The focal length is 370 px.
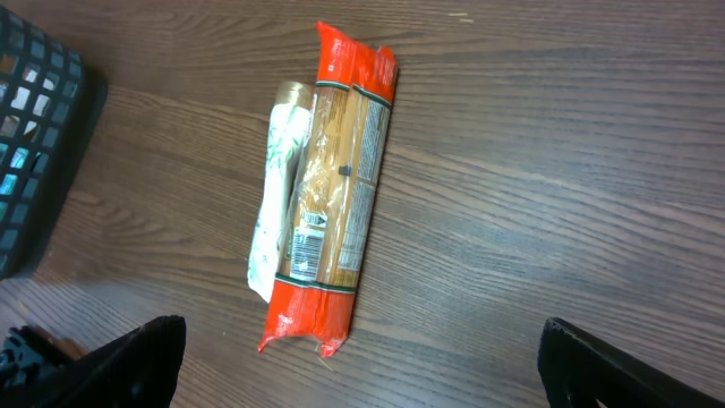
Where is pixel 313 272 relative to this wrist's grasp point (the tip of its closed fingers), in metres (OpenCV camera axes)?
(-0.039, 0.026, 0.222)

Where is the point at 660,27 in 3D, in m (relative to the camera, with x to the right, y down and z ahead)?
(0.250, -0.144, 0.301)

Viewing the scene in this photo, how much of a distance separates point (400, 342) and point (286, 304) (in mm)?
109

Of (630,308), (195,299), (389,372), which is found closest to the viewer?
(630,308)

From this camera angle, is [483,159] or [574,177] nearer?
[574,177]

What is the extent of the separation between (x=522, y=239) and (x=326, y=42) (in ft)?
0.821

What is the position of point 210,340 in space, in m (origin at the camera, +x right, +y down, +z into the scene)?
(-0.166, 0.154, 0.406)

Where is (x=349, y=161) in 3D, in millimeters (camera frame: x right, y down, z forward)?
(-9, -37, 336)

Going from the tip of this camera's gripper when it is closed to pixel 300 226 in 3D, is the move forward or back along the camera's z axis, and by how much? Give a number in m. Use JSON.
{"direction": "forward", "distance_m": 0.229}

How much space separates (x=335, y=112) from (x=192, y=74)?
27.0cm

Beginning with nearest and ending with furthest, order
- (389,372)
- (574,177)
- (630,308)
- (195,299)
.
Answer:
(630,308), (574,177), (389,372), (195,299)

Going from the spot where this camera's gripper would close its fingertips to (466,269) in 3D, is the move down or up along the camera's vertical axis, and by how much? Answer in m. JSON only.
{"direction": "down", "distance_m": 0.024}

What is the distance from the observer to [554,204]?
306 mm

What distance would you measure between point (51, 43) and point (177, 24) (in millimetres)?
155

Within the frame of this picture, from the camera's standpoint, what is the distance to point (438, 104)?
0.359 metres

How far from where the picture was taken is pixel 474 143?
34.0cm

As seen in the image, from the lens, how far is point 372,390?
334 mm

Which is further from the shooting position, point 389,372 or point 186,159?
point 186,159

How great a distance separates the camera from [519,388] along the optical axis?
292mm

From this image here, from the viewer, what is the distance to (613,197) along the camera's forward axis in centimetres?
29.2

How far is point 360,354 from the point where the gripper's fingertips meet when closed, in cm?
27.0

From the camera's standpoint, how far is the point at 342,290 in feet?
1.082

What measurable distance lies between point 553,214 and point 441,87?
15.8 cm

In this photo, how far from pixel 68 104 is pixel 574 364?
0.635m

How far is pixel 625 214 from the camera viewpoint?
0.287 metres

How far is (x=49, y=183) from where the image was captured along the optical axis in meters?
0.511

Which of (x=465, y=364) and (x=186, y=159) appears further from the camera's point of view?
(x=186, y=159)
